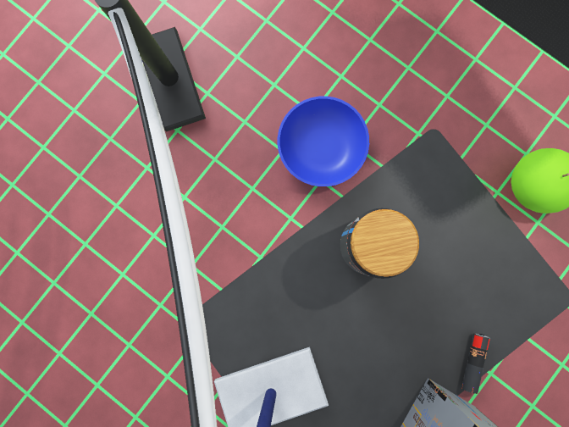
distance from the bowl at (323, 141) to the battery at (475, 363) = 12.4 inches
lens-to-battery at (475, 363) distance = 21.1 inches
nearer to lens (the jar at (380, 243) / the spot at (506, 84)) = the jar at (380, 243)
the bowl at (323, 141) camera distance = 22.8 inches
